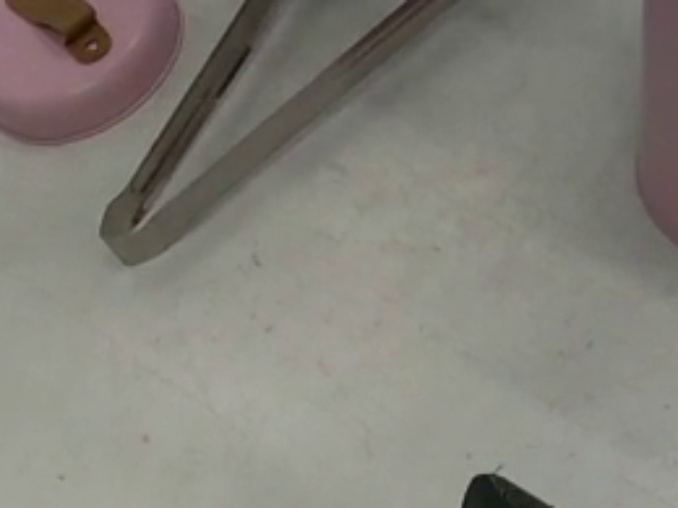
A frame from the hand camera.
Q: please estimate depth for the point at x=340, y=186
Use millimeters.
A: Maybe 437 mm.
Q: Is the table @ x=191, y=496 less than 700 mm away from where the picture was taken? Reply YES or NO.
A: YES
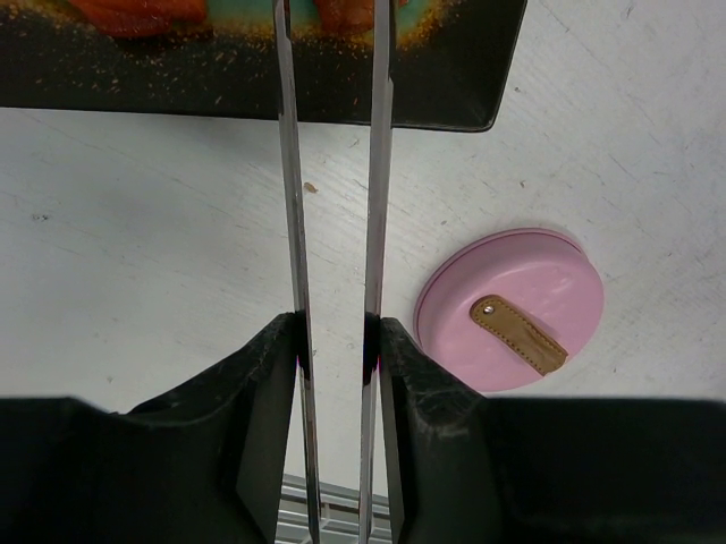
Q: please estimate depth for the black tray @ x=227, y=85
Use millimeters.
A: Maybe 157 mm.
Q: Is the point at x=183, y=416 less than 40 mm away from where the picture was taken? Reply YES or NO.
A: NO
